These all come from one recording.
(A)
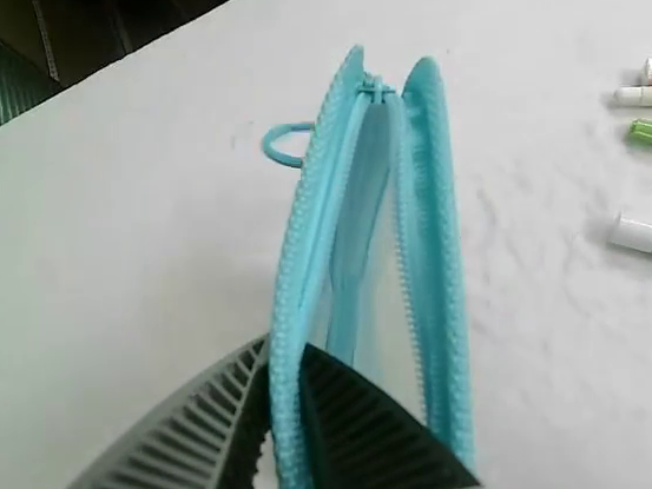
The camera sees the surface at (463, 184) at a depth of 36.7 centimeters.
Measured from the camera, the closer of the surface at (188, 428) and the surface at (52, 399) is the surface at (188, 428).
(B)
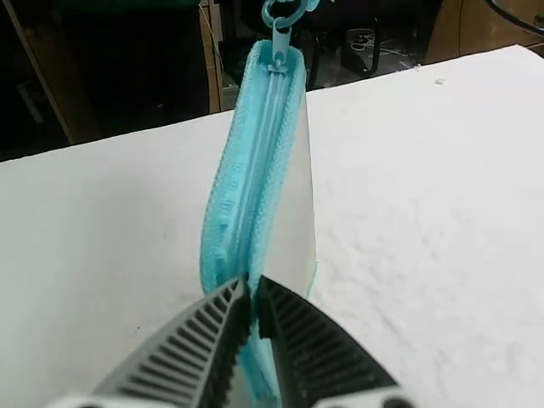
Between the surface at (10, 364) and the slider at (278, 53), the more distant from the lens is the surface at (10, 364).
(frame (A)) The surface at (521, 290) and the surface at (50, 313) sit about 34.9 centimeters from each other.
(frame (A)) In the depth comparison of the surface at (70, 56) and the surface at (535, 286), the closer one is the surface at (535, 286).
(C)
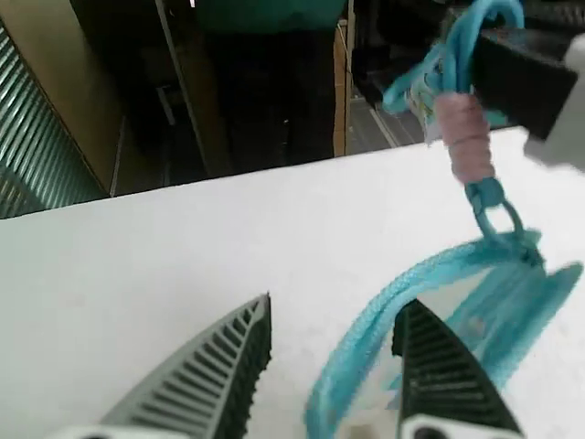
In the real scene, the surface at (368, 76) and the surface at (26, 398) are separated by 218.2 centimeters, point to point.
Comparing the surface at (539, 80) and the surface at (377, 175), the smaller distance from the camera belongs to the surface at (539, 80).
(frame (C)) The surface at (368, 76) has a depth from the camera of 224.1 centimeters.
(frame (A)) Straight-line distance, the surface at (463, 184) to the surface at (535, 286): 8.3 centimeters.
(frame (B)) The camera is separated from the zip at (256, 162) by 15.6 centimeters.
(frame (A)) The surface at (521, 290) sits 33.6 centimeters from the camera.
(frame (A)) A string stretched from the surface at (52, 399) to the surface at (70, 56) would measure 110.0 centimeters.
